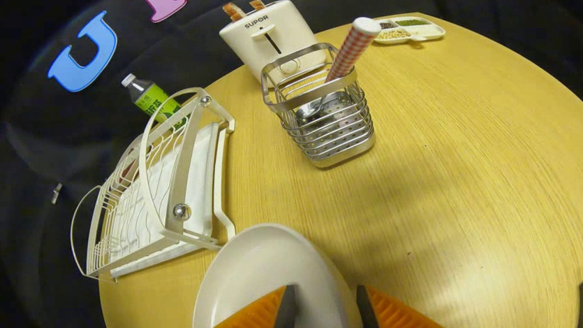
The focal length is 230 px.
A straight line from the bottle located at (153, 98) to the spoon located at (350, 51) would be 41.5cm long.
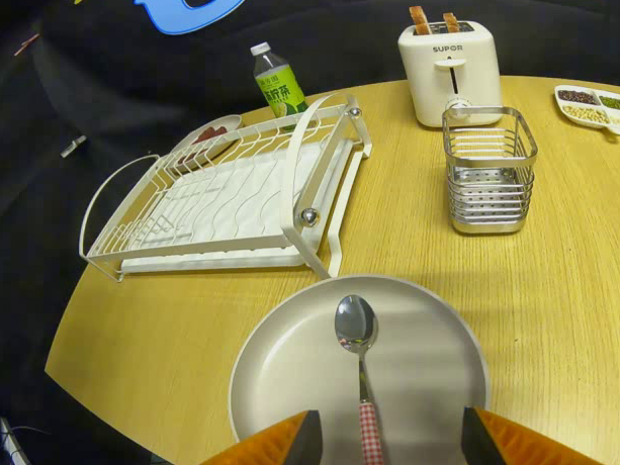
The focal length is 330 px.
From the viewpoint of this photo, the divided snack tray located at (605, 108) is 31.3cm away.
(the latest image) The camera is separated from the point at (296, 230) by 24.5cm.
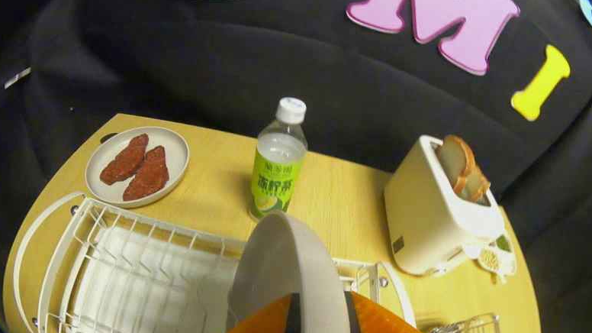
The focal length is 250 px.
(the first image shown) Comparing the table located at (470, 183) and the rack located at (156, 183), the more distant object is the rack.
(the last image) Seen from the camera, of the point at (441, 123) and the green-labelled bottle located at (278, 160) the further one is the point at (441, 123).
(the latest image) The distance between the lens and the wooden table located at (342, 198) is 43.1cm.
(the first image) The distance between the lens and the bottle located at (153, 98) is 37.4cm.
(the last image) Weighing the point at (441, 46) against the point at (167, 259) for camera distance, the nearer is the point at (167, 259).
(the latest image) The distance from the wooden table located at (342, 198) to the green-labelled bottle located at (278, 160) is 20.4cm.
